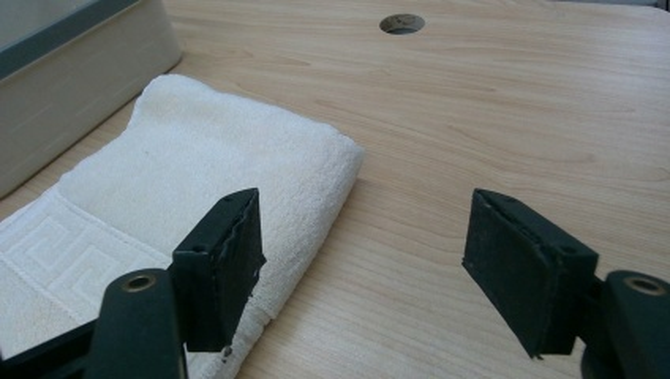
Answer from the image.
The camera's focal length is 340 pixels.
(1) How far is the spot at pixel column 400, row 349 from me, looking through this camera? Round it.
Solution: 7 inches.
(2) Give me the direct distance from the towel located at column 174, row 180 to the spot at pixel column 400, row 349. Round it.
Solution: 6 inches.
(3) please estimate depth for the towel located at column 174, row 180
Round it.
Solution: 8 inches.
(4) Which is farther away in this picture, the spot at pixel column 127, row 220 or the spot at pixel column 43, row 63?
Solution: The spot at pixel column 43, row 63.
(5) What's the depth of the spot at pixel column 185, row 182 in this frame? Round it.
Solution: 8 inches.
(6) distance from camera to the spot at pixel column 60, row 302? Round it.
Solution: 7 inches.
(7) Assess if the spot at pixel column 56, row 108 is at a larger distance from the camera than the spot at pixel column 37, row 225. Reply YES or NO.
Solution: YES.
